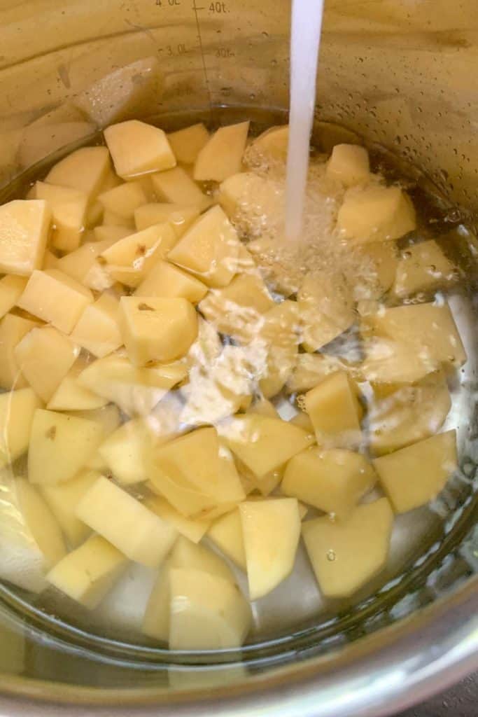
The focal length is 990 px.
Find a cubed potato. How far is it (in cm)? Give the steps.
Position in the image: (130, 383)
Endpoints: (79, 379), (180, 380)
Size in the image = sqrt((180 - 79)^2 + (380 - 379)^2) = 101 px
True size: about 4.2 cm
Distance = focal length * true size / size in the image = 990 * 4.2 / 101 = 41.2 cm
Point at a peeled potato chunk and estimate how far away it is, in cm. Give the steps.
Position in the image: (349, 547)
Endpoints: (318, 581), (389, 503)
Size in the image = sqrt((389 - 318)^2 + (581 - 503)^2) = 105 px
True size: about 4.1 cm
Distance = focal length * true size / size in the image = 990 * 4.1 / 105 = 38.7 cm
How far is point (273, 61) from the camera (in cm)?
47.1
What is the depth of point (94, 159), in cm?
46.8
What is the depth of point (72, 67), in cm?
45.6
